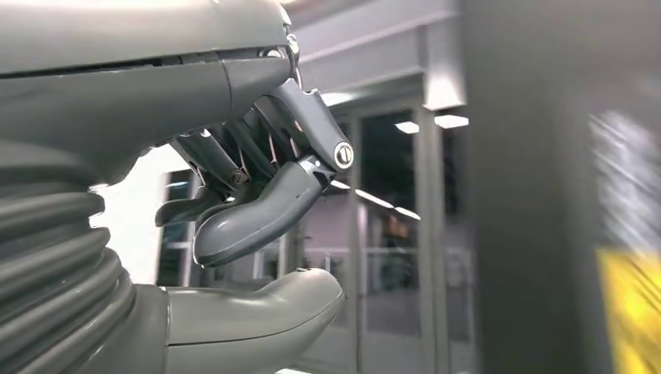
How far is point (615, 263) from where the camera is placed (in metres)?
0.14

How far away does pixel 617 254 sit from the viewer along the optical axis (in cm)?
13.7
